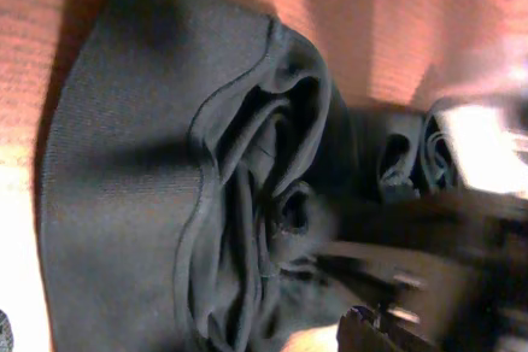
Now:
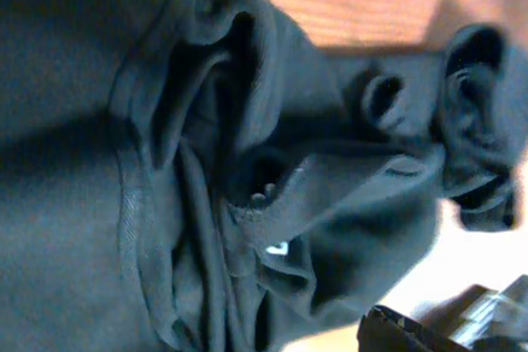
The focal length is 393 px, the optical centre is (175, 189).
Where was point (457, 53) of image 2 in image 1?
[436, 119]
